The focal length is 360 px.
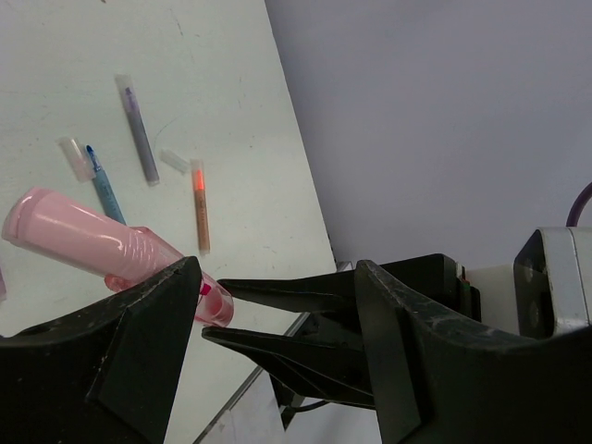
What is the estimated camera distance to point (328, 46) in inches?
28.34

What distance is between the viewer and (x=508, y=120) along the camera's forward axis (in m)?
0.630

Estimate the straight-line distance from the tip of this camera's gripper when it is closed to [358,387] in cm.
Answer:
7.1

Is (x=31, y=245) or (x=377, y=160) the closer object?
(x=31, y=245)

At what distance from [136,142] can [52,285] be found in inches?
6.61

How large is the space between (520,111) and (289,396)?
611 millimetres

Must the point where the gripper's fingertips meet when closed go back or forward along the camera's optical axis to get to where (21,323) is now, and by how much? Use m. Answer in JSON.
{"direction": "forward", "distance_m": 0.126}

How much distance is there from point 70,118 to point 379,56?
0.561 meters

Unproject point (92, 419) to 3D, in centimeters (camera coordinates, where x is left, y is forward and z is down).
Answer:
(4.0, 7.3, 4.0)

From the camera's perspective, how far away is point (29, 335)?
7.2 centimetres

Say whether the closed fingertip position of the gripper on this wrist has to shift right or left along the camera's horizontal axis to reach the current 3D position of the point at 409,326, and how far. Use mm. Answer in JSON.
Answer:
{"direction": "right", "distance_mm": 33}

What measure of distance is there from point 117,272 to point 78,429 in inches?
2.55

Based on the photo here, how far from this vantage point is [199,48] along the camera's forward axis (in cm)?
50.3

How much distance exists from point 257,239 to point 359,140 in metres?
0.337

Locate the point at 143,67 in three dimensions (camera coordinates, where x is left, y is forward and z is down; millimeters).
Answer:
(166, 412, -180)

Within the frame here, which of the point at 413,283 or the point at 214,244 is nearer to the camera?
the point at 413,283

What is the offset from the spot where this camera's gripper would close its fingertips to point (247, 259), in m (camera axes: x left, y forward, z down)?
(0.055, 0.380, 0.033)

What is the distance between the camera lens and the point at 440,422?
69mm

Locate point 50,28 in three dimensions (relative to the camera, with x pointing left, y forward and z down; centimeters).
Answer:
(21.7, 32.6, -17.9)

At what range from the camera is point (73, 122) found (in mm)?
332

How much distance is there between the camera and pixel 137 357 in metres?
0.092

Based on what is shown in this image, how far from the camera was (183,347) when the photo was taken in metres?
0.131

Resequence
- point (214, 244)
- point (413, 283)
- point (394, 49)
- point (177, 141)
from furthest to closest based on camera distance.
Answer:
point (394, 49), point (214, 244), point (177, 141), point (413, 283)

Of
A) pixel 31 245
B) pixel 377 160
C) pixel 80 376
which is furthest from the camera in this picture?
pixel 377 160

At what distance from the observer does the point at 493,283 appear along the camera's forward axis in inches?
6.69

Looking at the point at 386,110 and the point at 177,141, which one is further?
the point at 386,110

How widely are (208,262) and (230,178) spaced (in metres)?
0.130
